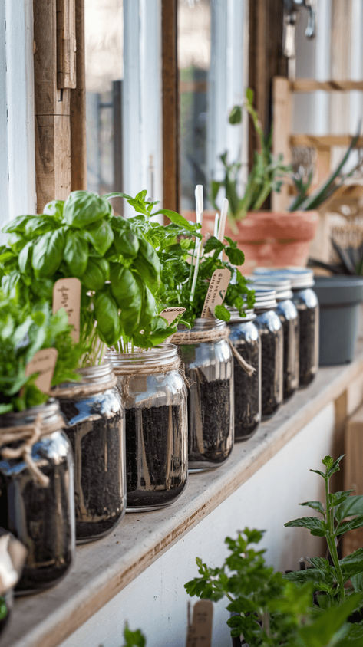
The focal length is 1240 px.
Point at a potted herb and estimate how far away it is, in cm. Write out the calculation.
Position in the image: (202, 323)
Endpoints: (179, 215), (221, 461)
Apparent size = sqrt((221 - 179)^2 + (461 - 215)^2) = 250 px
Real size: about 28.0 cm
Distance = focal length * real size / apparent size = 1240 * 28.0 / 250 = 138.9 cm
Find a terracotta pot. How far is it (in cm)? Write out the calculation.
Position in the image: (270, 237)
Endpoints: (184, 214), (311, 240)
Apparent size = sqrt((311 - 184)^2 + (240 - 214)^2) = 130 px
Real size: about 21.0 cm
Distance = focal length * real size / apparent size = 1240 * 21.0 / 130 = 200.3 cm
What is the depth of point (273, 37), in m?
2.468
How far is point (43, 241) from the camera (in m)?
1.118
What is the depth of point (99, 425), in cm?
117.2
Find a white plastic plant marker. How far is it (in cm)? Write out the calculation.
Position in the image: (198, 241)
Endpoints: (192, 300), (199, 184)
Apparent size = sqrt((199 - 192)^2 + (300 - 184)^2) = 116 px
Real size: about 13.2 cm
Distance = focal length * real size / apparent size = 1240 * 13.2 / 116 = 141.1 cm
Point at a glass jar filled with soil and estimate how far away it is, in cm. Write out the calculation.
Position in the image: (95, 449)
Endpoints: (90, 366), (100, 536)
Apparent size = sqrt((100 - 90)^2 + (536 - 366)^2) = 170 px
Real size: about 16.2 cm
Distance = focal length * real size / apparent size = 1240 * 16.2 / 170 = 118.2 cm
